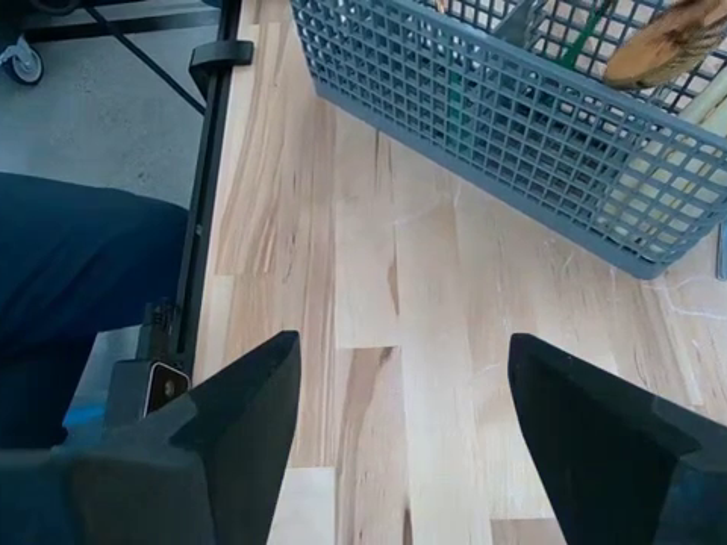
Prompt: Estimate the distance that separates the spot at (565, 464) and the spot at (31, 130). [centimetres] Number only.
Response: 180.2

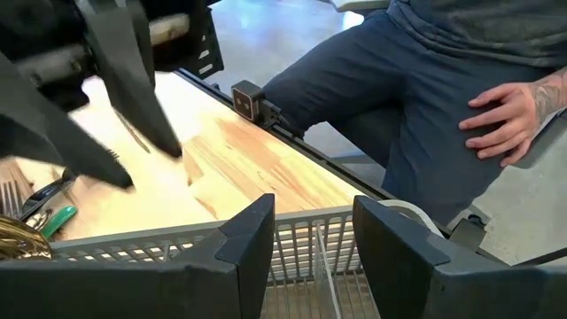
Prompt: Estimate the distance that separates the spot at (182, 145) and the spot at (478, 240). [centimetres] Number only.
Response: 39.7

